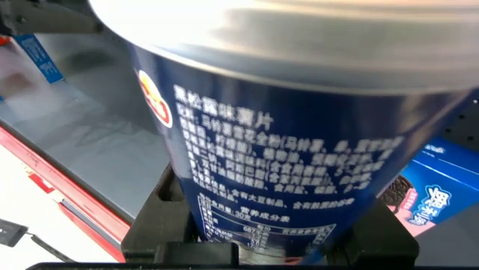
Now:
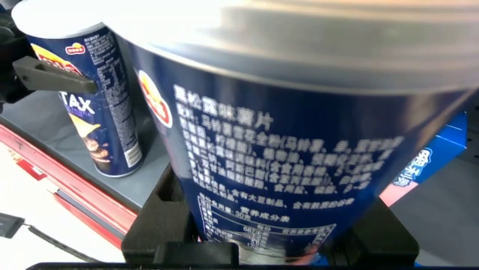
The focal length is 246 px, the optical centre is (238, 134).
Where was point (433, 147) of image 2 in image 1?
[452, 190]
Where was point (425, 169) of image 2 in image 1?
[443, 210]
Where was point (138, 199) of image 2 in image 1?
hidden
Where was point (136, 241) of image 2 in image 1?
on the gripper
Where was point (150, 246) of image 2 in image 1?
on the gripper
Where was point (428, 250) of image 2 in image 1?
out of view
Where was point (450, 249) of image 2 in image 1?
out of view
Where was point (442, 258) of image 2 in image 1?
out of view
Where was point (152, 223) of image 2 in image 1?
on the gripper
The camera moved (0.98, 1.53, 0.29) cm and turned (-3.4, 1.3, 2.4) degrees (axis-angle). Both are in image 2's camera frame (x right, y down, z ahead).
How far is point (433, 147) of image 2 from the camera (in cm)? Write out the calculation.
Same point in image 1: (452, 190)
Lens distortion: small
Without the rotation = (452, 190) rotated by (3.4, -1.3, -2.4) degrees = (442, 165)
Shift in y = 165 - 147 = 18 px
Pixels from centre = 165 - 134 = 31 px
Depth = (focal length * move down - pixels from centre * move ahead) / shift = (246 * 1.53 - 31 * 0.29) / 18 = (376.38 - 8.99) / 18 = 367.39 / 18 = 20.4 cm
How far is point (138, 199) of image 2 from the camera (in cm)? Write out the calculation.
Same point in image 1: hidden, so can't triangulate
Depth by eye ≈ 30.5 cm
